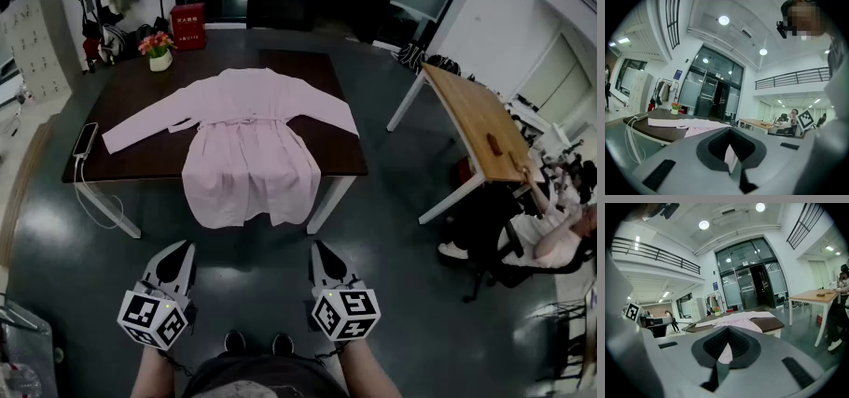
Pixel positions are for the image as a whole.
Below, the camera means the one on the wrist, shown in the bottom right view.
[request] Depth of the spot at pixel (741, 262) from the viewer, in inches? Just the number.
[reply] 119.0
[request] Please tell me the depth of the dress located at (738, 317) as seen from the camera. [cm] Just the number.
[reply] 75.7
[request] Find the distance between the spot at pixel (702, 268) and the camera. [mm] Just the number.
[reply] 3480
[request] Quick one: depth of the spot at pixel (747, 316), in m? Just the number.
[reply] 0.705
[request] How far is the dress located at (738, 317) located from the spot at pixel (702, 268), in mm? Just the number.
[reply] 3998
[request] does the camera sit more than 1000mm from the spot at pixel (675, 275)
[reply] Yes.
